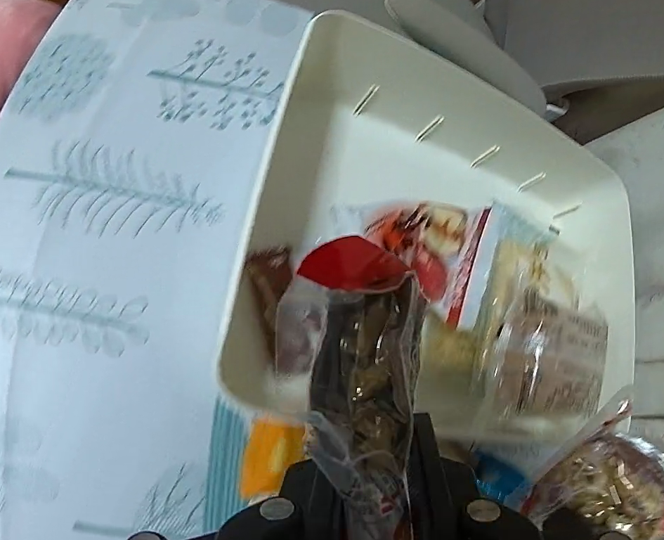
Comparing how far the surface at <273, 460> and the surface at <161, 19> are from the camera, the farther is the surface at <161, 19>.
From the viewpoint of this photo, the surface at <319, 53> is 11.0 inches away.
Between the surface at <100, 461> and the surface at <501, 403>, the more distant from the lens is the surface at <501, 403>.
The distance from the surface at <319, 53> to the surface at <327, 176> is 3.7 inches.
